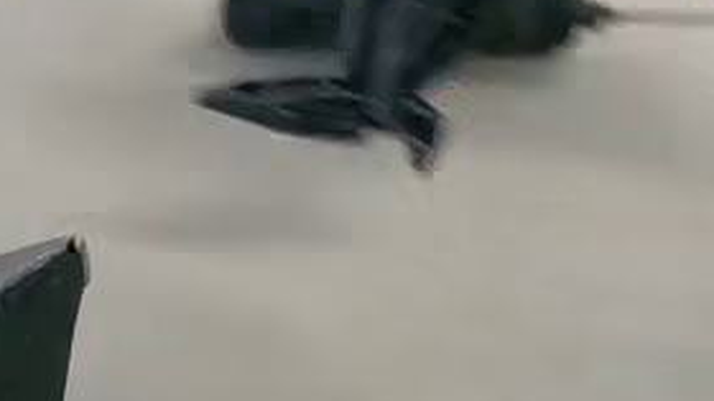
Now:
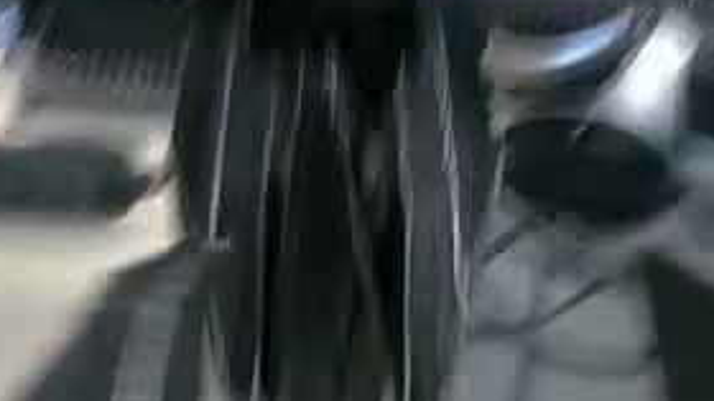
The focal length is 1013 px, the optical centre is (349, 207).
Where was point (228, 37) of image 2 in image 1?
moved
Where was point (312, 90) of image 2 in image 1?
moved
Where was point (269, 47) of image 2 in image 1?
moved
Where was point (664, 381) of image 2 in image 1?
on the gripper
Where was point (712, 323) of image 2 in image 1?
on the gripper
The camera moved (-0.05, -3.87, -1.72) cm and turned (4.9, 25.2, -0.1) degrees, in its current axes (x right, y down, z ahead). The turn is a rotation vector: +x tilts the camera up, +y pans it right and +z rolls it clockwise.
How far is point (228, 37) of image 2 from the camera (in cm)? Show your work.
In image 1: it moved, so can't triangulate
Depth by eye ≈ 13.0 cm
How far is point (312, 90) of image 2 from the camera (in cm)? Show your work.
In image 1: it moved, so can't triangulate
Depth by eye ≈ 12.6 cm
